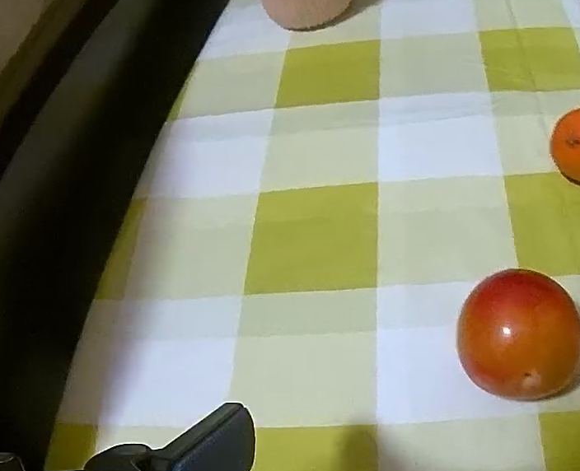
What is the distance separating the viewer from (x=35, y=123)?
27.5cm

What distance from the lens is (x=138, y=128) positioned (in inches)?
13.42

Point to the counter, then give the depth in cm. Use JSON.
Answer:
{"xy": [311, 245], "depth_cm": 26.3}

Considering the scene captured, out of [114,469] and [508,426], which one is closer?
[114,469]

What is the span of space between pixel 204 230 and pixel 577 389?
174mm

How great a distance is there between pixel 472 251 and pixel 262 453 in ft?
0.38

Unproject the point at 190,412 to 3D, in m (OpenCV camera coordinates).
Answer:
(-0.040, 0.066, 0.228)

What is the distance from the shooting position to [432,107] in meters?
0.30

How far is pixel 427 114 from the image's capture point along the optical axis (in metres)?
0.30

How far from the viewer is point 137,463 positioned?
0.340 ft

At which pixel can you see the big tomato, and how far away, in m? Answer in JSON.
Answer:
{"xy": [521, 333], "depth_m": 0.177}

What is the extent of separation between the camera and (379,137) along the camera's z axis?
0.963 ft

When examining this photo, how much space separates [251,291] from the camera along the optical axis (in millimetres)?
255

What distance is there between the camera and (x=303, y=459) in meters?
0.20

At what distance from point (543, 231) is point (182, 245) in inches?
6.25

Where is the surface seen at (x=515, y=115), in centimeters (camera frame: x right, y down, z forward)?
(10.8, -6.0, 28.3)

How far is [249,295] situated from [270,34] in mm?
188

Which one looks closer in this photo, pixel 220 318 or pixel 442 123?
pixel 220 318

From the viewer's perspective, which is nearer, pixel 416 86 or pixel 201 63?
pixel 416 86
